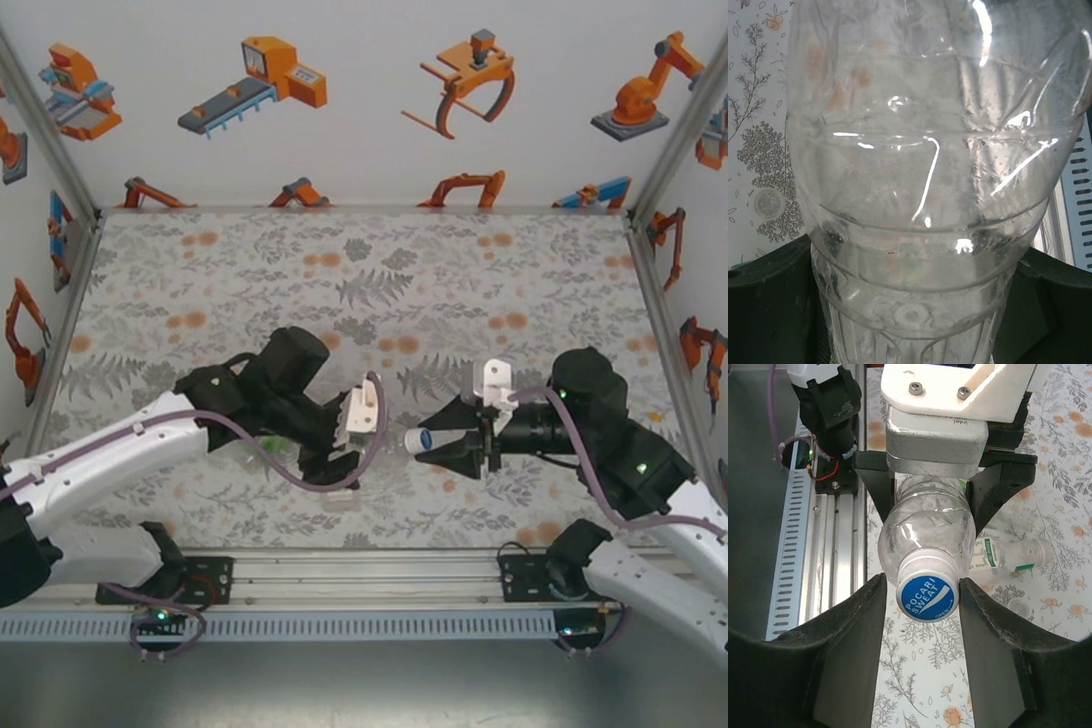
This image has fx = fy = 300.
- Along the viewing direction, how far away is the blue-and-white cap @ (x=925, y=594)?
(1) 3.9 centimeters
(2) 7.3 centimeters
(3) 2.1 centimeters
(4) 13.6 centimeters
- 4
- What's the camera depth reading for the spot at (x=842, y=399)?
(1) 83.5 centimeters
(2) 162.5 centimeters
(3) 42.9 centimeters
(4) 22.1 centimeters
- 3
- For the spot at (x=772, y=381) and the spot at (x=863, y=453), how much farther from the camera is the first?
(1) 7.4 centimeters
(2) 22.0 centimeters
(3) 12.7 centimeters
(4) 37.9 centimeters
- 2
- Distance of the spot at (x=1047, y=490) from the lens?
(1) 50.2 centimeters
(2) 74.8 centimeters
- 1
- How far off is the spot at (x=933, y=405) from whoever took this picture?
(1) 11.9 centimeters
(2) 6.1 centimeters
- 1
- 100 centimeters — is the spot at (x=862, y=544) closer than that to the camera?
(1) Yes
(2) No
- 1
